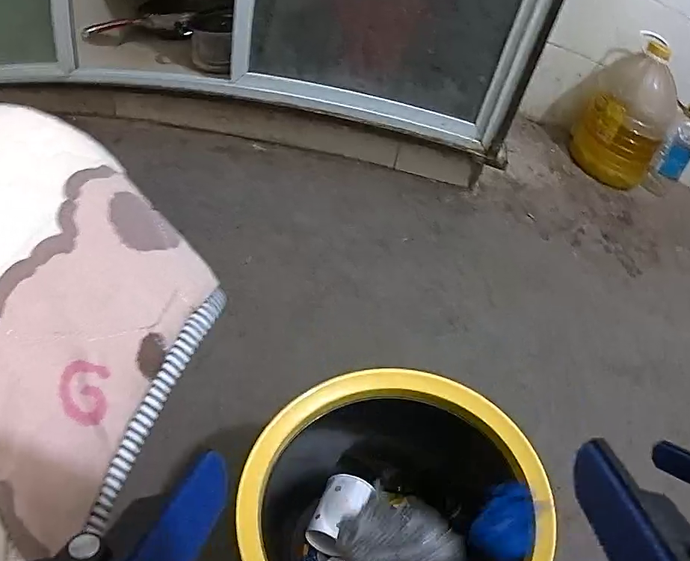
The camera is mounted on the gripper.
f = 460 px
Q: depth of the spot at pixel (452,185)
I need it in meters.
A: 1.083
Q: Next, the distance between the spot at pixel (98,109) and the spot at pixel (294,148). I need it in meters.
A: 0.602
Q: Which is closest to the camera between the spot at pixel (526,497) and the spot at pixel (199,22)?
A: spot at pixel (526,497)
Q: What depth would a depth sensor at the camera report for the spot at pixel (153,193) in meters?
A: 0.937
Q: Say the depth of the spot at pixel (489,39). I need it in meters.
A: 0.809
Q: From this vantage point, how far off is the spot at pixel (98,109) in meters?
A: 1.107
Q: How much distance separates the camera from the spot at pixel (294,148) in meters?
A: 1.099
Q: What distance separates the spot at pixel (153,193) from the spot at pixel (199,22) in meters?
A: 0.526
